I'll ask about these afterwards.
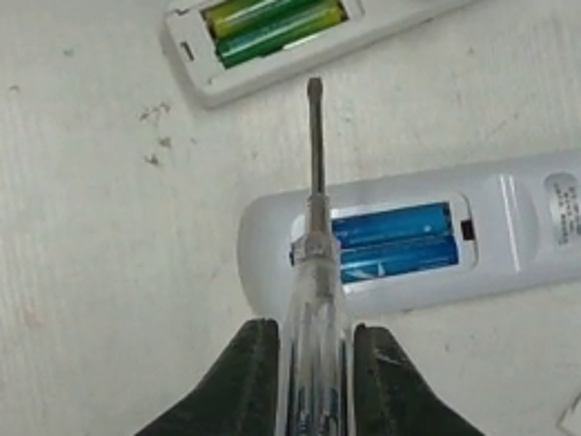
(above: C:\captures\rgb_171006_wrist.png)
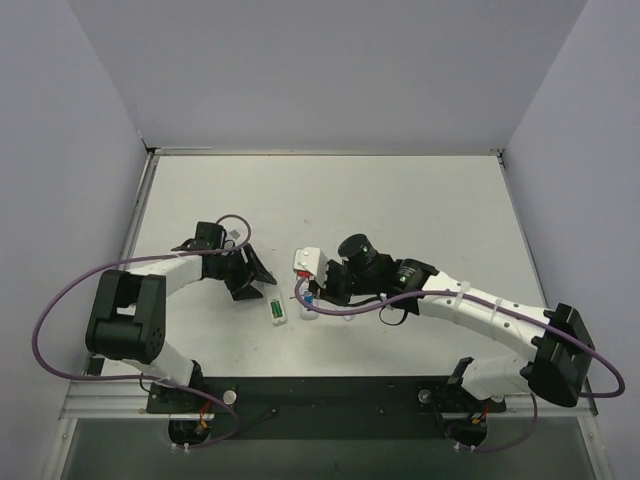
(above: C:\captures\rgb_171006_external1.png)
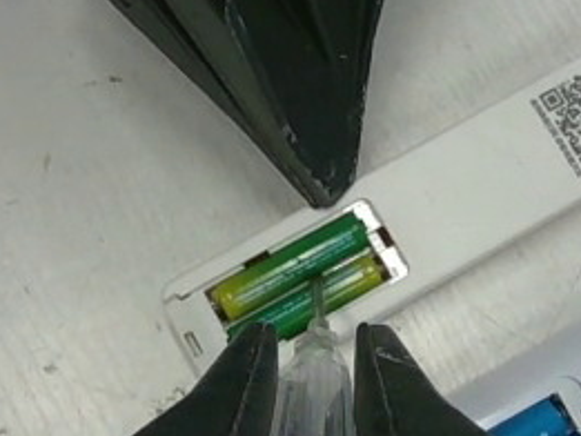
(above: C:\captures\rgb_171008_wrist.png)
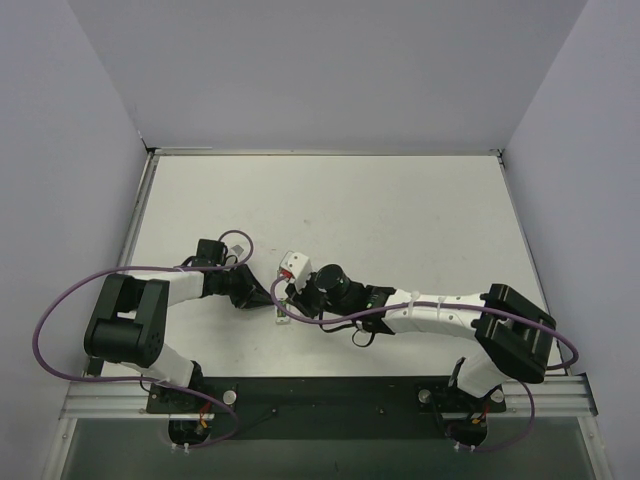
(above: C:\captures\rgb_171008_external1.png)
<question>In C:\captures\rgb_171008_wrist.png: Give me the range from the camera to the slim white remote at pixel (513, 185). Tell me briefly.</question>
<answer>23.4 centimeters.</answer>
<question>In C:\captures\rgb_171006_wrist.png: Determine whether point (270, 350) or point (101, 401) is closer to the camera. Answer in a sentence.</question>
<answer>Point (270, 350) is in front.</answer>
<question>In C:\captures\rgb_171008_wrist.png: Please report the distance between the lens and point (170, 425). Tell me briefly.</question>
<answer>Approximately 9.9 centimeters.</answer>
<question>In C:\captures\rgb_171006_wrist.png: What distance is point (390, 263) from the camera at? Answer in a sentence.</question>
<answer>Its depth is about 28.8 centimeters.</answer>
